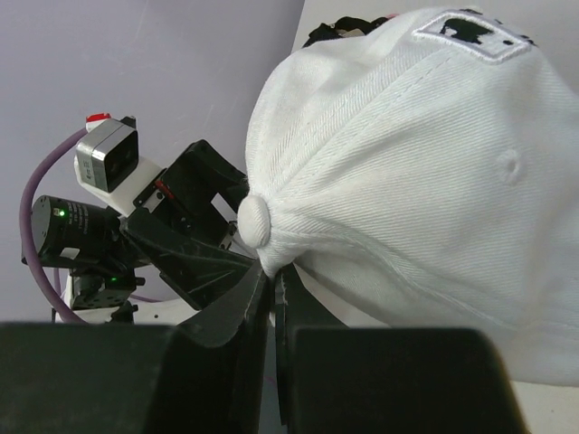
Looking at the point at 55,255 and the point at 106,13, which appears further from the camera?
the point at 106,13

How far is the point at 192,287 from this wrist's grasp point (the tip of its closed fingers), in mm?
162

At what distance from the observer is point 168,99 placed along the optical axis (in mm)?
772

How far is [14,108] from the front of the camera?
0.627m

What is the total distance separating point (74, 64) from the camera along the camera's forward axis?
65.0cm

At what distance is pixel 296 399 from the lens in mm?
30

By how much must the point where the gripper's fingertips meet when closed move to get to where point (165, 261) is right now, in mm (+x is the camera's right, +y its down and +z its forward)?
(-91, 14, 127)

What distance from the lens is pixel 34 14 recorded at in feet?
1.948

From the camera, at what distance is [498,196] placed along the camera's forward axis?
0.102 meters

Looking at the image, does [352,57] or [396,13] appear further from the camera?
[396,13]

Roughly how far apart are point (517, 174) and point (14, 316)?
963mm

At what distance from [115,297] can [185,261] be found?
0.559 ft

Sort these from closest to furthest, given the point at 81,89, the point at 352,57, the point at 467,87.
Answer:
the point at 467,87 < the point at 352,57 < the point at 81,89

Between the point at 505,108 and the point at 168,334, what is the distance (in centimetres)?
10.7

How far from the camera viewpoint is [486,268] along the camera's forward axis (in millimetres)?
106

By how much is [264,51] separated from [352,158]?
2.802ft

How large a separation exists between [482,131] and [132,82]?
0.770 metres

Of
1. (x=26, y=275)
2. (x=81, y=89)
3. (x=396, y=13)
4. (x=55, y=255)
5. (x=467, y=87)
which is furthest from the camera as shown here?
(x=26, y=275)

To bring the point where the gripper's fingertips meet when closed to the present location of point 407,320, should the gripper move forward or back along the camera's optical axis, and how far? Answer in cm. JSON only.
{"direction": "back", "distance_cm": 2.3}

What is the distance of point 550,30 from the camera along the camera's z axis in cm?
44.2

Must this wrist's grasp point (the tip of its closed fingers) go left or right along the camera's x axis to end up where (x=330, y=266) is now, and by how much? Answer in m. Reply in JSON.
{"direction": "right", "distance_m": 0.021}

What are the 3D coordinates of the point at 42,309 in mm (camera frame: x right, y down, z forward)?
(-557, 197, 791)

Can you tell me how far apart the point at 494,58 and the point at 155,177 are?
27.1 centimetres

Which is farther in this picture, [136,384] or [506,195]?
[506,195]

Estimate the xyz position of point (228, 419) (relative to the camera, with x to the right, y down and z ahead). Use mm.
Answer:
(-11, 34, 61)

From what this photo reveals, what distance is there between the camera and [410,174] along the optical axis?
104 mm

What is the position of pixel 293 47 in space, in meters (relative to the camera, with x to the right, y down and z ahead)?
(0.009, -0.421, 0.847)
